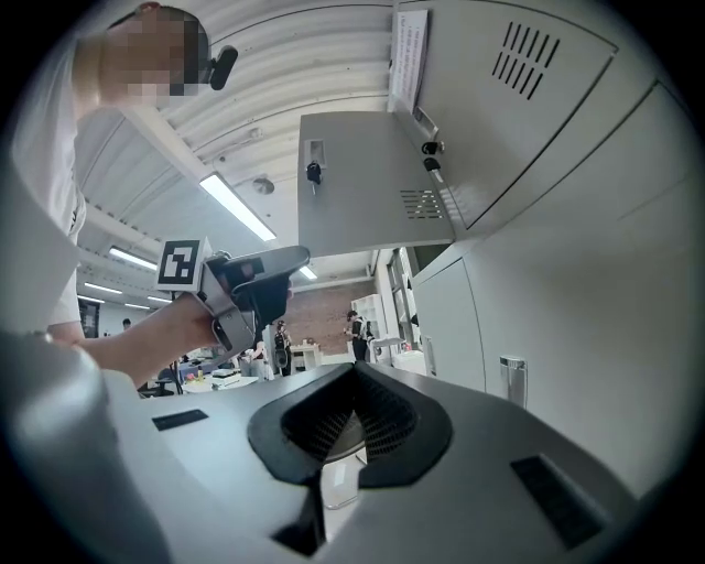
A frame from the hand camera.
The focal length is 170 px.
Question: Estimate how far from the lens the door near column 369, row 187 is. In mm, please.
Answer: About 249 mm from the camera.

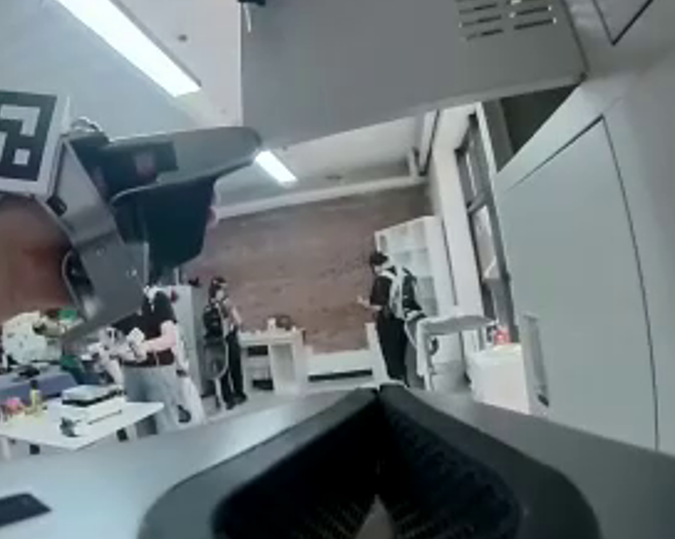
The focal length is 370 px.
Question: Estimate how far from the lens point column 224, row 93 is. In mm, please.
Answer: About 2710 mm from the camera.

